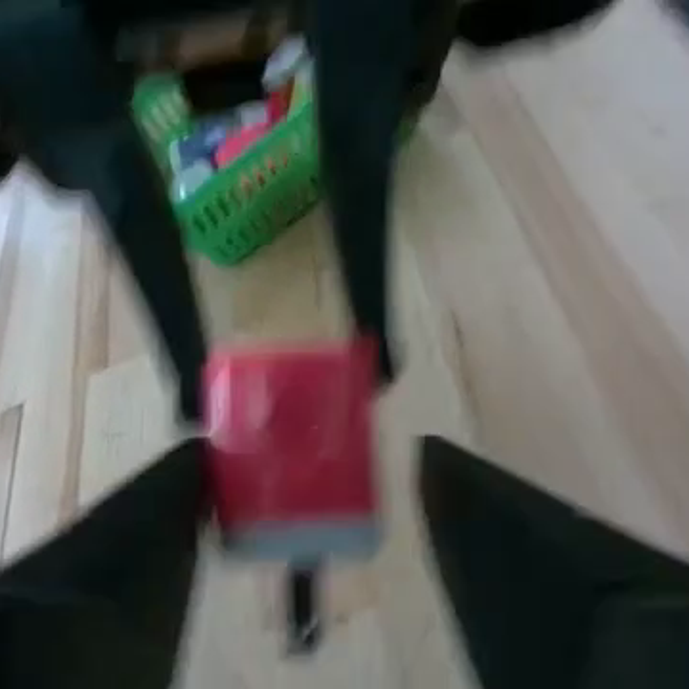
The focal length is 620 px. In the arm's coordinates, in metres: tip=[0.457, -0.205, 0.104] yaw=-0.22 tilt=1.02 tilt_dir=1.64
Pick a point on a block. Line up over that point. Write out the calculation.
Block: pixel (293, 444)
Where the gripper would land: (319, 458)
Gap right in the image ≈ 0.002 m
Gap up in the image ≈ -0.005 m, after correcting for the viewing angle (in raw pixels, the point is above the landing spot)
Image right, in the arm's axes = (cos(yaw), sin(yaw)) = (cos(-0.22), sin(-0.22)) = (0.976, -0.218)
Image up, in the arm's axes = (-sin(yaw), cos(yaw)) = (0.218, 0.976)
Move = gap right · image right + gap up · image up = 0.002 · (0.976, -0.218) + (-0.005) · (0.218, 0.976) = (0.001, -0.005) m
New position = tip + move = (0.457, -0.205) + (0.001, -0.005) = (0.458, -0.210) m
Distance to move = √(0.001² + (-0.005)²) = 0.005 m
Lined up before moving (within 0.02 m)? 0.005 < 0.02, so yes
